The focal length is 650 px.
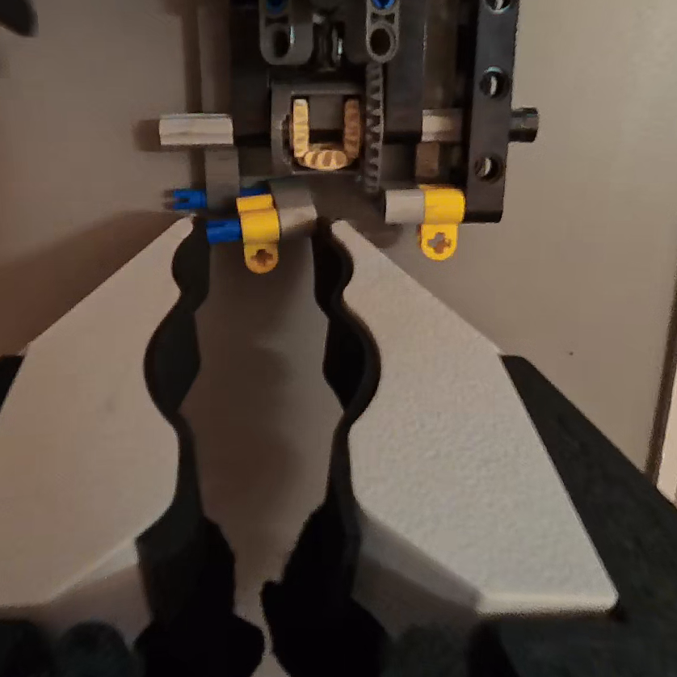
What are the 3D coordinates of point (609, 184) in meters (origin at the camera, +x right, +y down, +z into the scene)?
(0.064, -0.038, 0.162)

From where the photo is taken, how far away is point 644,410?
7.23 inches

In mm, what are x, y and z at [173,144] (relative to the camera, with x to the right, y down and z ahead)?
(-37, -43, 136)

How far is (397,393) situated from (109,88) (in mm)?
107

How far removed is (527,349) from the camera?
0.175 metres

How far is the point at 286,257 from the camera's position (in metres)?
0.162

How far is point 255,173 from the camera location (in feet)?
0.499

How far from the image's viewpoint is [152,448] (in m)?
0.079

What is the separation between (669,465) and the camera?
0.612 ft

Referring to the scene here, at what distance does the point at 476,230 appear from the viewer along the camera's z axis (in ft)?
0.537

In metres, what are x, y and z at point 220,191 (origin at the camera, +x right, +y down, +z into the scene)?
(-0.029, -0.036, 0.152)

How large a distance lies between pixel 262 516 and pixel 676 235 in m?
0.130

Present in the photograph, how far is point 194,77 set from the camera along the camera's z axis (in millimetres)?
146

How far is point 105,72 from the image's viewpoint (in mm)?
144
